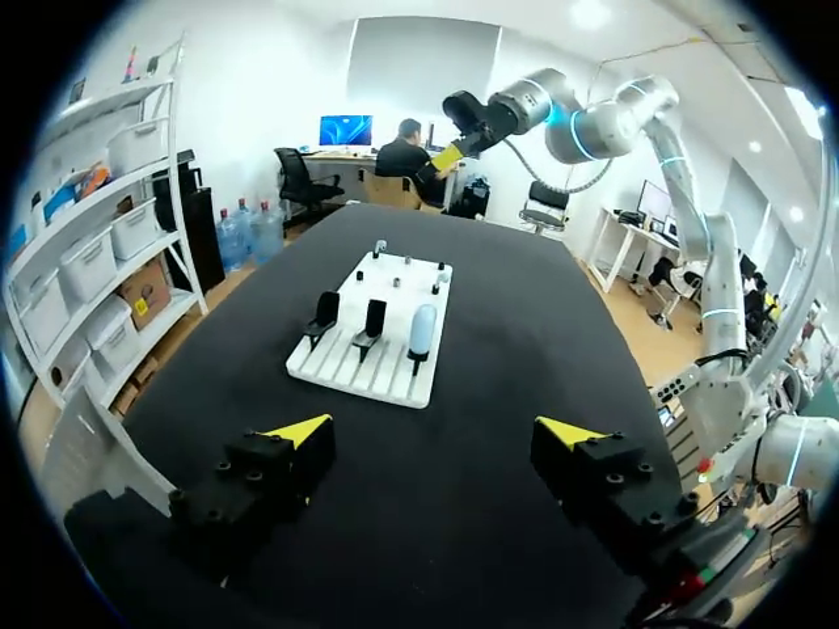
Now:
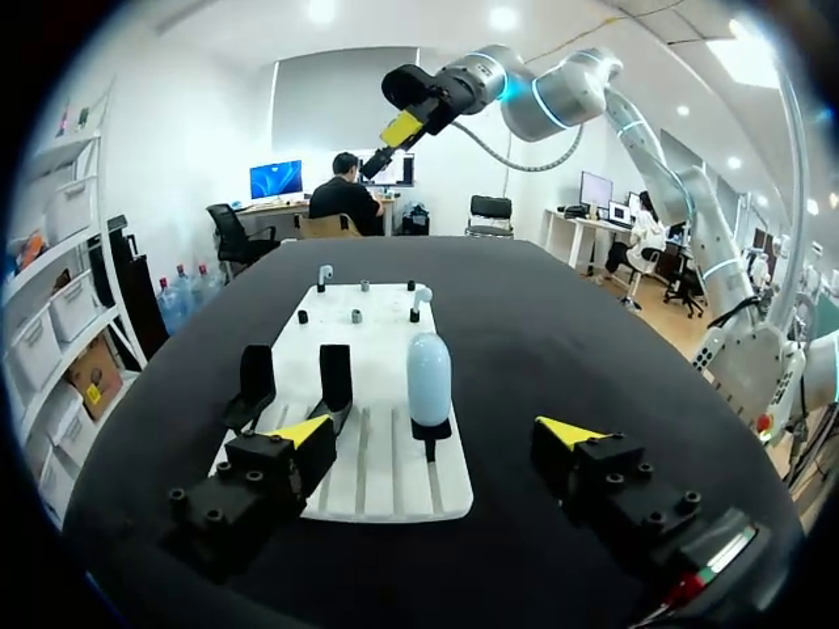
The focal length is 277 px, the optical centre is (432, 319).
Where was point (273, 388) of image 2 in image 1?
[336, 318]
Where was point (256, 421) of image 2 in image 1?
[321, 336]
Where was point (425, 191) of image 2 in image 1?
[489, 167]
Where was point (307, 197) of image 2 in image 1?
[374, 152]
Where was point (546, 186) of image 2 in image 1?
[607, 186]
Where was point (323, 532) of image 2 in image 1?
[346, 399]
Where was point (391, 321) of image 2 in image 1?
[418, 290]
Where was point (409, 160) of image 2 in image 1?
hidden
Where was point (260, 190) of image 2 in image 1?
[329, 138]
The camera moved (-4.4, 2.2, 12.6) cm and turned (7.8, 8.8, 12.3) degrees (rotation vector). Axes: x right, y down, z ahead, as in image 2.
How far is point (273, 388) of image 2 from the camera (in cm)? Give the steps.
Match in image 1: (336, 318)
Lens distortion: too large to triangulate
Estimated depth ≈ 16.8 cm
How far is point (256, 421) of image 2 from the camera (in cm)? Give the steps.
Match in image 1: (321, 336)
Lens distortion: too large to triangulate
Estimated depth ≈ 15.3 cm
